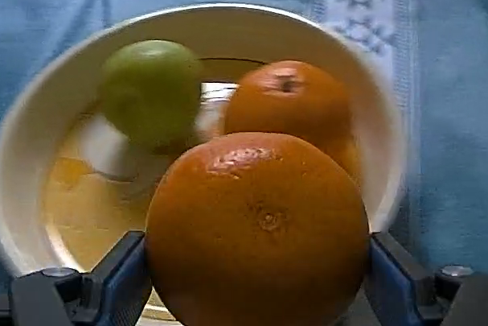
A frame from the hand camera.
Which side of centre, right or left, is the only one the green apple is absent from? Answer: right
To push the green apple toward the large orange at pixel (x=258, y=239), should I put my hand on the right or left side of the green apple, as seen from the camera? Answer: left
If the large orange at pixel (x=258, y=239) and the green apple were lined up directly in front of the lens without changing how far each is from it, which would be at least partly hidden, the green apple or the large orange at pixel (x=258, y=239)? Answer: the green apple
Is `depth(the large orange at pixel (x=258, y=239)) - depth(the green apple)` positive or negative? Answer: negative
